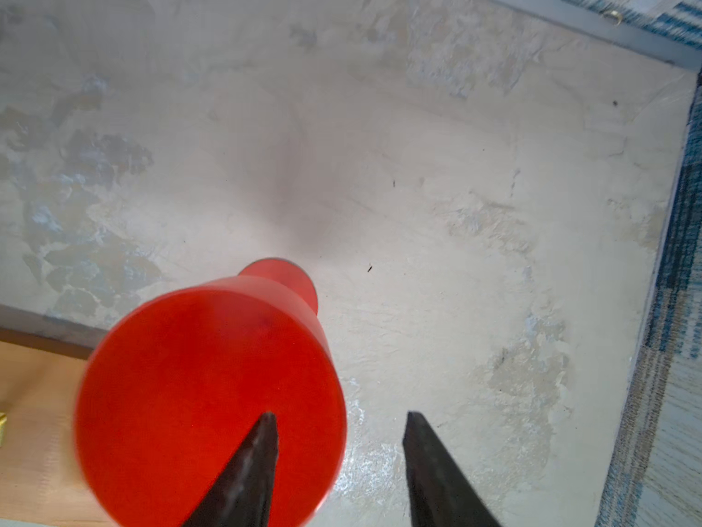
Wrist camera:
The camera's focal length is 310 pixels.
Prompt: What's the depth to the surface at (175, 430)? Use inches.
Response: 4.7 in.

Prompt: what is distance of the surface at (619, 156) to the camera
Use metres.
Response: 0.306 m.

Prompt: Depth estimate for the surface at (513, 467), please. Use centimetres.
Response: 31.2 cm.

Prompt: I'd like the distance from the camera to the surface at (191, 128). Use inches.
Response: 9.5 in.

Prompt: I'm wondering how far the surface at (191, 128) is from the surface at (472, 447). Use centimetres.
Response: 36.3 cm.

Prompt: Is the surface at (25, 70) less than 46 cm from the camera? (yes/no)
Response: Yes.

